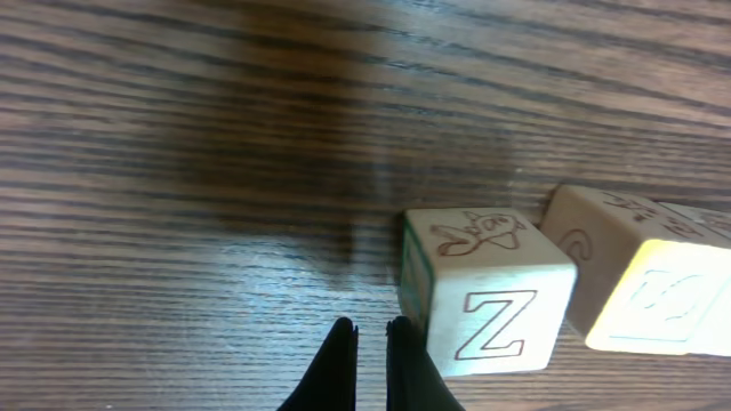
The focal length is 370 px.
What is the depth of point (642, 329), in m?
0.085
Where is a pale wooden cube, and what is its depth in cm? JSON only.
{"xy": [488, 277], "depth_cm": 7.3}
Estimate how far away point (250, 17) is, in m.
0.076
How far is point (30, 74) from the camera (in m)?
0.076
